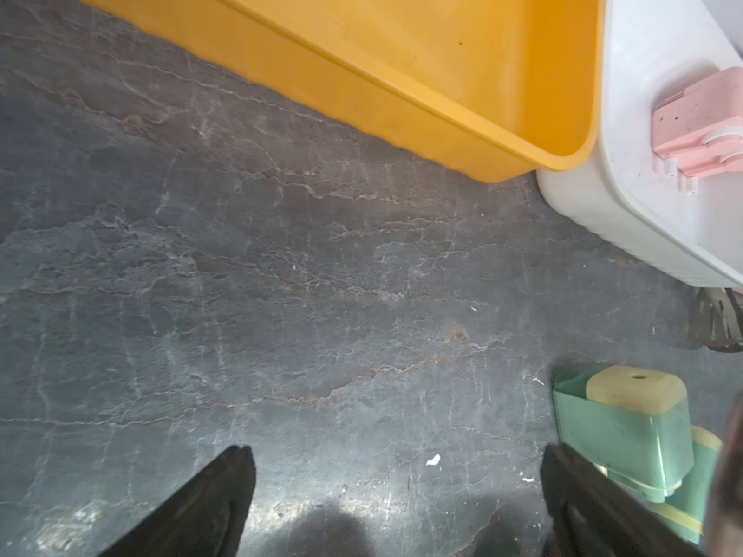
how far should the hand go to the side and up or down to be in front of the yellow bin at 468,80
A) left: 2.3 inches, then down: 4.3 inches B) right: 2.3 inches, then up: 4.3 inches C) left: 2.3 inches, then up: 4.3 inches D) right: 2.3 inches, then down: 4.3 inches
B)
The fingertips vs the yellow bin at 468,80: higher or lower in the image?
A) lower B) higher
A)
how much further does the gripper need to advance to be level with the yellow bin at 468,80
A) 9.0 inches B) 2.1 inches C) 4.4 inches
A)
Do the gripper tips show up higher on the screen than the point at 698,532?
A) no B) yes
B)
